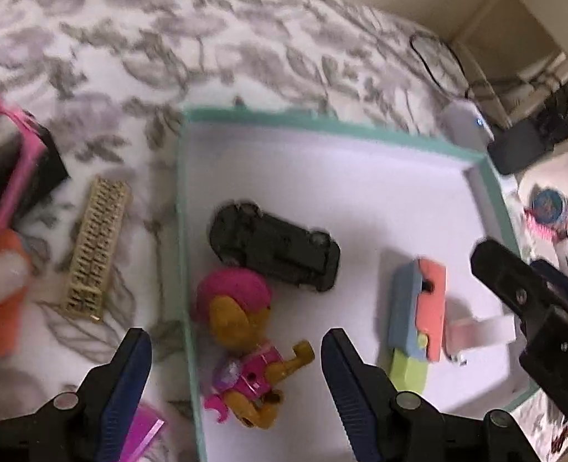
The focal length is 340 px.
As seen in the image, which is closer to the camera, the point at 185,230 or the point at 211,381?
the point at 211,381

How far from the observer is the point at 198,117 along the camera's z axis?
0.659ft

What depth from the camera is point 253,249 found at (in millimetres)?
178

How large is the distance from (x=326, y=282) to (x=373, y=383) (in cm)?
10.2

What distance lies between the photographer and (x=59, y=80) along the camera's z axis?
20.1 centimetres

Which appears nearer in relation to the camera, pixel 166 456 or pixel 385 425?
pixel 385 425

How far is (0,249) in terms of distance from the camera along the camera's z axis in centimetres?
13.2

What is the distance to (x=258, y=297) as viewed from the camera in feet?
0.51

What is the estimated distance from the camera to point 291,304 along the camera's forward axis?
200 millimetres

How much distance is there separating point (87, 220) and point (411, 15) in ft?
1.93

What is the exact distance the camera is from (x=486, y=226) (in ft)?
0.99

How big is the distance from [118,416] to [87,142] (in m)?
0.19

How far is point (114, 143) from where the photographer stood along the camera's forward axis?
0.20 m

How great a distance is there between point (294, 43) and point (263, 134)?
0.479 ft

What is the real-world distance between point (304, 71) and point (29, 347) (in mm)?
302

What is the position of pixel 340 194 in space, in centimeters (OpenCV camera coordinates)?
(4.1, -2.7, 24.5)

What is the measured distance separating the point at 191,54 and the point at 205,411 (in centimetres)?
26.5

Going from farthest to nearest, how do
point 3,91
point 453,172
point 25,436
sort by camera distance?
point 453,172
point 3,91
point 25,436

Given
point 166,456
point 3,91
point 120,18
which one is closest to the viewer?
point 166,456

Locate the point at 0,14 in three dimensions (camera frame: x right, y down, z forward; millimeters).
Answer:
(-283, -240, 207)

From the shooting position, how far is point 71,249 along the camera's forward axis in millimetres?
167

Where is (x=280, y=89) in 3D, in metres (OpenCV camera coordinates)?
(0.000, -0.114, 0.258)

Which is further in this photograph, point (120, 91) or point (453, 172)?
point (453, 172)
